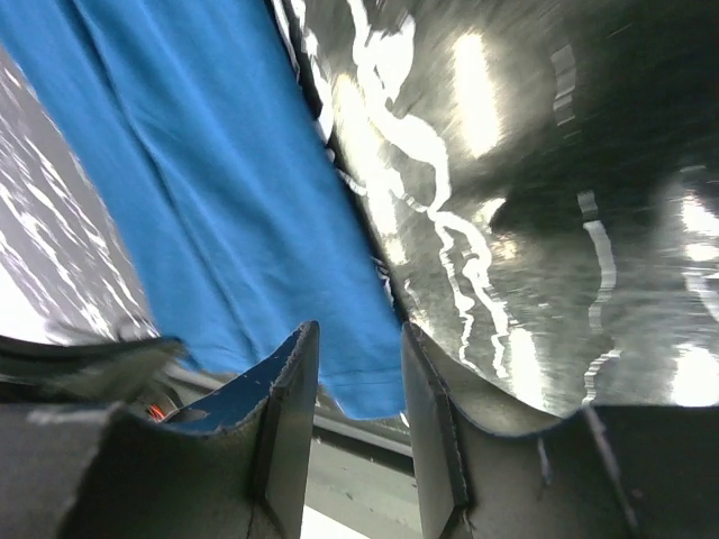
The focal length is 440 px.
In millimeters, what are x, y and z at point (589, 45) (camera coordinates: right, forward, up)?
(59, 114, 60)

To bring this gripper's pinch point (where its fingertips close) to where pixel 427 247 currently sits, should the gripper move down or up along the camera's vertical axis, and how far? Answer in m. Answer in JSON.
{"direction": "up", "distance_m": 0.030}

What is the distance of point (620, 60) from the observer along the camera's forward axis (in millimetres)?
112

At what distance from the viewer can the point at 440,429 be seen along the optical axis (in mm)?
79

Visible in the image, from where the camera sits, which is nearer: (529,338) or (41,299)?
(529,338)

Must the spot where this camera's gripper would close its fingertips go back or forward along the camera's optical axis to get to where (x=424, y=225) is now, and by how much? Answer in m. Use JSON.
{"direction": "forward", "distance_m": 0.026}

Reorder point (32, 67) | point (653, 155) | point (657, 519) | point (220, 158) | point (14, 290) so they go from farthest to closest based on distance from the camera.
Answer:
point (14, 290)
point (32, 67)
point (220, 158)
point (653, 155)
point (657, 519)

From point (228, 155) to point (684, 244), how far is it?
18.5 cm

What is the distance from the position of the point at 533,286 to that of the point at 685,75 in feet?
0.260

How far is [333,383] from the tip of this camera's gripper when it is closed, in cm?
12.9

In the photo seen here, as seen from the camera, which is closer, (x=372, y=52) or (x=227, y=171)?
(x=372, y=52)

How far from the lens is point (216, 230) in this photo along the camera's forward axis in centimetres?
24.5

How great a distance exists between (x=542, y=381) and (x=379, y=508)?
0.216 m

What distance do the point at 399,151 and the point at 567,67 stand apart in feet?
0.204

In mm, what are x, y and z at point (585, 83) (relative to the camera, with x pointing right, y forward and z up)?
(61, 119, 52)

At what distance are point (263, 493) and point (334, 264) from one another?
6.03 inches

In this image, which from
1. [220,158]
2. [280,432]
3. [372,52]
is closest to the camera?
[280,432]

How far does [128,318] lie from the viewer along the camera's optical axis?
1.440 feet

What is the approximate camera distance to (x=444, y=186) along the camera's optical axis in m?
0.161

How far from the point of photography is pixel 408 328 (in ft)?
0.451

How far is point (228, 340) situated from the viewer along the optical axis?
32.1 centimetres

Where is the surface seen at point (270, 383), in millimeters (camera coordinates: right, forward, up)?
(-20, 92, -23)

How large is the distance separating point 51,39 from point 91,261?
0.221 meters

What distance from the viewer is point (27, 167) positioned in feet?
1.234

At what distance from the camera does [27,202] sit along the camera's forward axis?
424mm

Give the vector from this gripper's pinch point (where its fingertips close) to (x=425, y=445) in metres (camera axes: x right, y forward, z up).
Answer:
(0.016, -0.050, -0.019)

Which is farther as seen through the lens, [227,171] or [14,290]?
[14,290]
